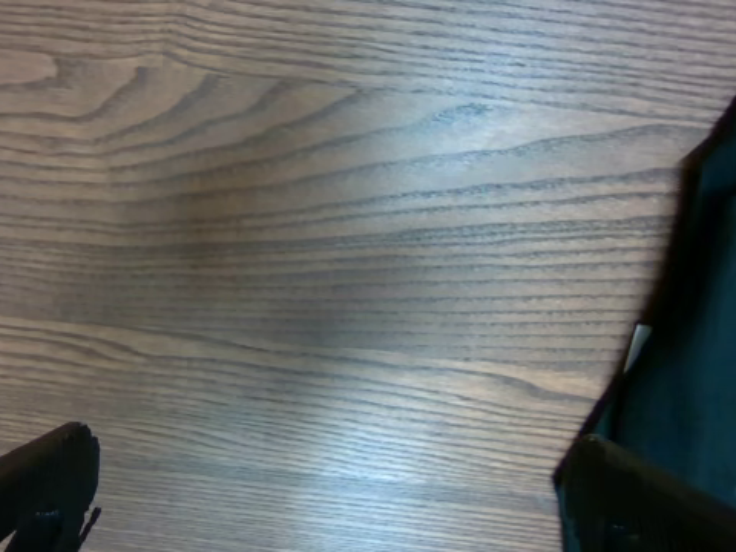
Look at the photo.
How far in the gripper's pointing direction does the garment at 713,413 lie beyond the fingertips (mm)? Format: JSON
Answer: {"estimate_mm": 112}
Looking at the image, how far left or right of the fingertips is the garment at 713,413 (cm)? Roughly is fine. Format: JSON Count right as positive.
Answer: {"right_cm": 18}
